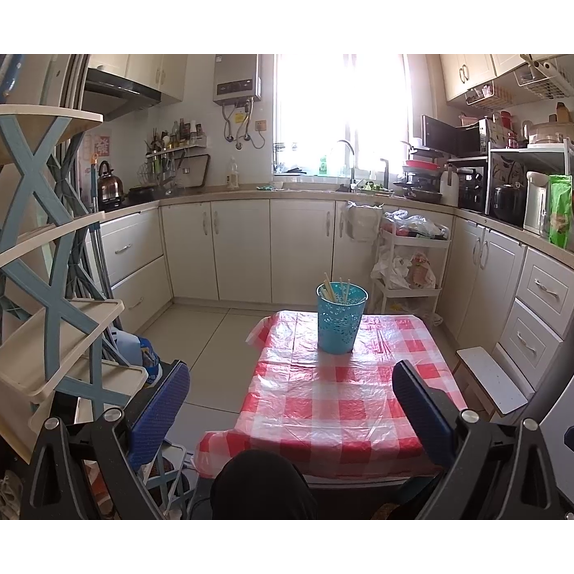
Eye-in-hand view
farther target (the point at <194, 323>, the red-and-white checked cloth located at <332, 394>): The point at <194, 323>
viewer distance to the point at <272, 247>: 1.49 m
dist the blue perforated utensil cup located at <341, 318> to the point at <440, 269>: 1.05 m
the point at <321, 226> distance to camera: 1.40 m
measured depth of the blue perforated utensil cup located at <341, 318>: 0.59 m
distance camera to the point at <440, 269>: 1.28 m
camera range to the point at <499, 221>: 0.88 m
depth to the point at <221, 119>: 1.63 m
